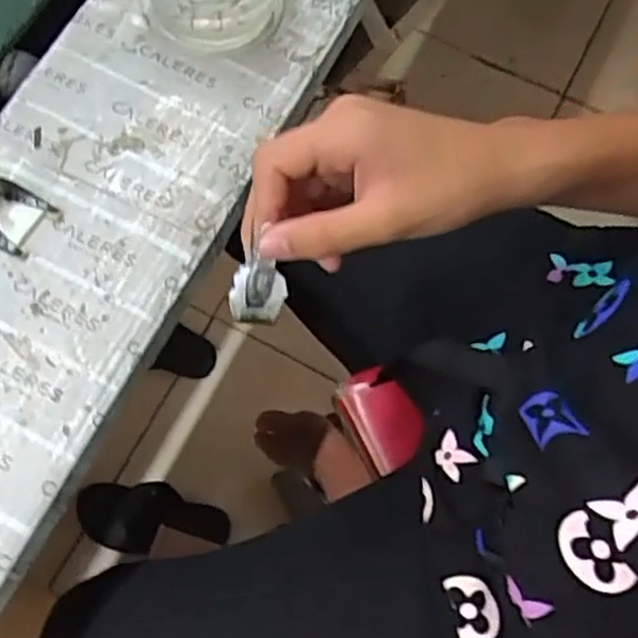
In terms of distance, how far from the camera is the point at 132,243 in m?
0.533

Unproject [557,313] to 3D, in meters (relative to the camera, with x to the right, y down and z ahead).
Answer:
(0.138, -0.003, 0.464)

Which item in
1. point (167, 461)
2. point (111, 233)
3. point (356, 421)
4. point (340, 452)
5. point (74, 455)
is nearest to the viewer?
point (74, 455)

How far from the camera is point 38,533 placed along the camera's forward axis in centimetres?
47.2

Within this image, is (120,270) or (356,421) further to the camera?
(356,421)

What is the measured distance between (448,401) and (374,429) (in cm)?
15.8

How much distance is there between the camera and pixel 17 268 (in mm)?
517

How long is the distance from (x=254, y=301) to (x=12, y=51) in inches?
15.01

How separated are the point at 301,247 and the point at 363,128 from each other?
6.2cm

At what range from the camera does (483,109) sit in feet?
6.336

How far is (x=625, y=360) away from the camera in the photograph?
1.188 feet

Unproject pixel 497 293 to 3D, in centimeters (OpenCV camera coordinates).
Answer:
(11.7, -1.7, 52.4)

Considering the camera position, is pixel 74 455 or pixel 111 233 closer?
pixel 74 455

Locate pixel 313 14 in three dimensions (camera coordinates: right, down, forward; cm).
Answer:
(-0.8, -25.0, 62.4)

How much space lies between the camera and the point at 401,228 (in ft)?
1.186

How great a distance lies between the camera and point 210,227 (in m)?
0.550

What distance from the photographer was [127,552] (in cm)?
121.8

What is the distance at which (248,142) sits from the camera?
22.67 inches

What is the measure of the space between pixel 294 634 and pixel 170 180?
0.345 m

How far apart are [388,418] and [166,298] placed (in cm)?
22.4

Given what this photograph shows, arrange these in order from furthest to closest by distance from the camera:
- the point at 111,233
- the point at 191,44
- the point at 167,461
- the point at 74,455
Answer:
the point at 167,461
the point at 191,44
the point at 111,233
the point at 74,455

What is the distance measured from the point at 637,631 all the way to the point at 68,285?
15.60 inches

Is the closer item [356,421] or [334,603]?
[334,603]
